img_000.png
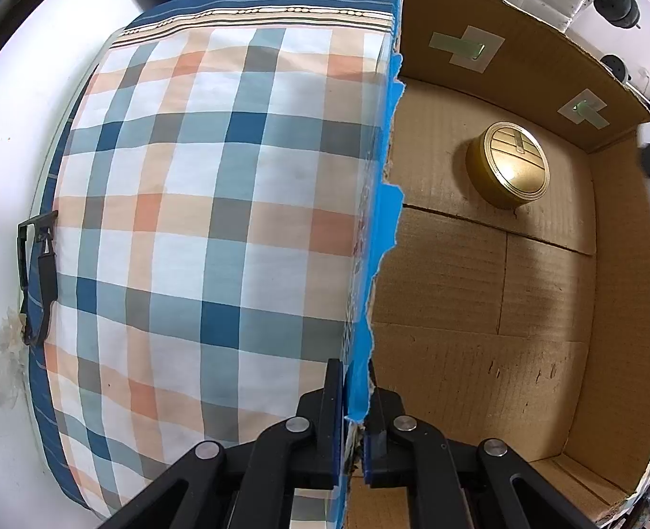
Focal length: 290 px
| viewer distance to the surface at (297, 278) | 199 mm. |
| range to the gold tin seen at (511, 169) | 172 mm. |
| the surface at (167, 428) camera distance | 190 mm. |
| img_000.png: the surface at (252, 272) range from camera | 199 mm. |
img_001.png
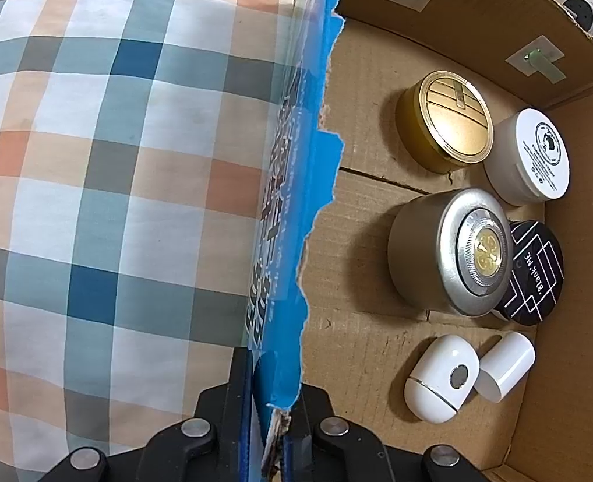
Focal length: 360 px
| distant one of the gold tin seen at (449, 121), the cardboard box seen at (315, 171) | The gold tin. |
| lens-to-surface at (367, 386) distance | 208 mm. |
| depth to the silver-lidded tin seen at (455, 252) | 171 mm. |
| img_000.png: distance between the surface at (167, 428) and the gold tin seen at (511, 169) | 337 mm. |
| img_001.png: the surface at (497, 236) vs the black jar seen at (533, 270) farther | The black jar seen at (533, 270). |
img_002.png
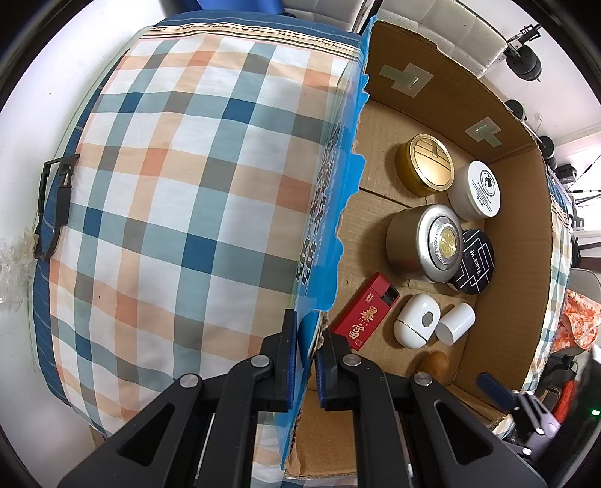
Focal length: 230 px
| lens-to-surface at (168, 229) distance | 190 mm. |
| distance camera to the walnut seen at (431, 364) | 200 mm. |
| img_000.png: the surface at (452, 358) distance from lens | 191 mm. |
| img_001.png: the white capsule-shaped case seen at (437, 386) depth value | 193 mm. |
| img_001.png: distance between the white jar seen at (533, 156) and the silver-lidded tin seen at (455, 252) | 116 mm. |
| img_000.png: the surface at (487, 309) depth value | 194 mm. |
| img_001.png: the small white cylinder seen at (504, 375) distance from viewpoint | 202 mm. |
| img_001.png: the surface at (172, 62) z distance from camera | 198 mm. |
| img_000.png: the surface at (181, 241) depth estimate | 201 mm. |
